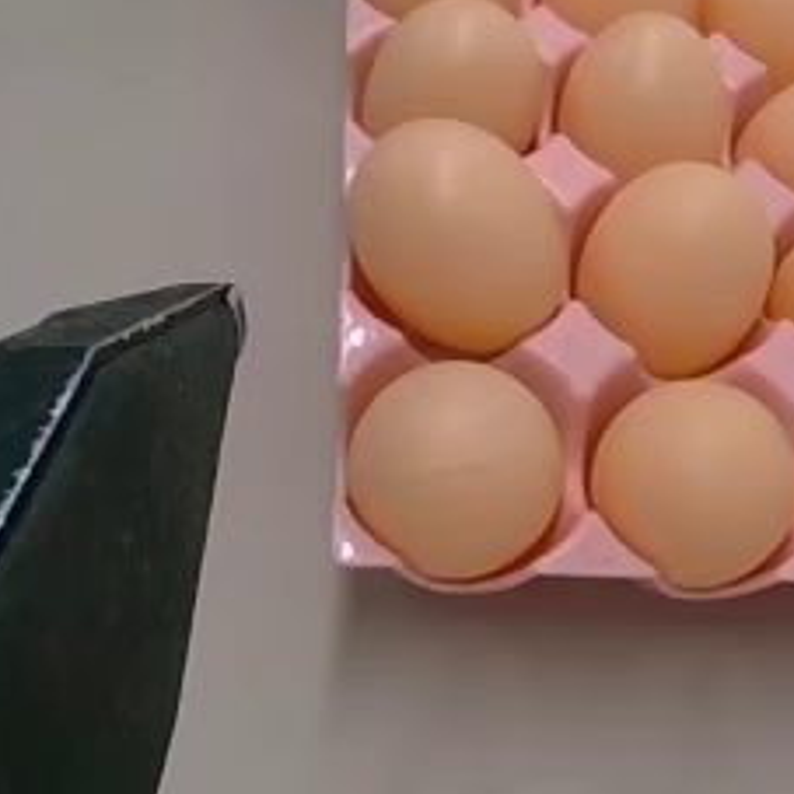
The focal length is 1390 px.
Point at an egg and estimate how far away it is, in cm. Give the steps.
Location: (694, 470)
Opposite edges: (626, 408), (772, 554)
Apparent size = √((772 − 626)² + (554 − 408)²) = 206 px
Real size ≈ 3.7 cm
Distance = focal length × real size / apparent size = 1390 × 3.7 / 206 = 25.0 cm
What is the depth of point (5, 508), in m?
0.064
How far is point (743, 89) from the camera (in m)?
0.340
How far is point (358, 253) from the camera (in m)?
0.273
